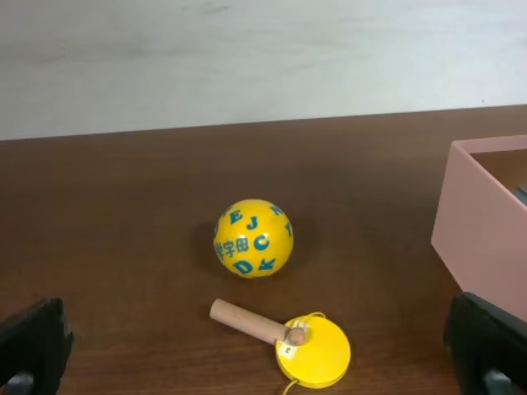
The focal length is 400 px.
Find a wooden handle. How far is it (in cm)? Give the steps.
Location: (228, 314)
Edge pixels: (211, 307), (285, 337)
Size in pixels = sqrt((285 - 211)^2 + (337 - 307)^2) = 80 px
True size: about 5.8 cm
Distance from the camera = focal length * true size / size in pixels = 400 * 5.8 / 80 = 29.0 cm
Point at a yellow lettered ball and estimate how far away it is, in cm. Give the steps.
Location: (253, 233)
Edge pixels: (215, 238), (292, 238)
Size in pixels = 292 - 215 = 77 px
True size: about 6.4 cm
Distance from the camera = focal length * true size / size in pixels = 400 * 6.4 / 77 = 33.2 cm
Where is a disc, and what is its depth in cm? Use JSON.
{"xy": [315, 362], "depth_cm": 25.6}
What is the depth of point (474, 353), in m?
0.084
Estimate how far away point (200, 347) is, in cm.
28.2
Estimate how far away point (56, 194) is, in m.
0.470
